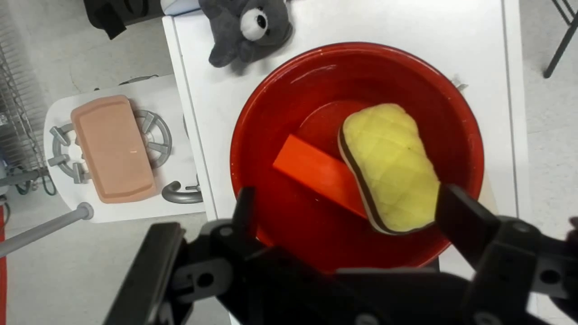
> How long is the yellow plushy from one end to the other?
85 millimetres
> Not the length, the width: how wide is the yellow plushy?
47 millimetres
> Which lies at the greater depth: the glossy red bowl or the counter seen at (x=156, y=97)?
The counter
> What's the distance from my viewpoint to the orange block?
250 millimetres
